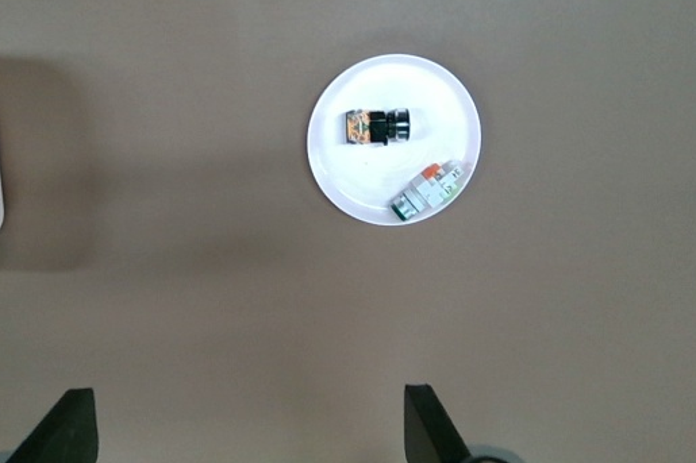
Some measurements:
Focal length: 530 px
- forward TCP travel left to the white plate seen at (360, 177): 17.0 inches
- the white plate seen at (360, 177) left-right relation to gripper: Right
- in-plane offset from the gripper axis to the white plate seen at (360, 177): Right: 3.9 inches; up: 1.7 inches
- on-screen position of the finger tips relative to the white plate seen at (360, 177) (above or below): Below
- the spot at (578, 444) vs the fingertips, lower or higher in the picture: Lower
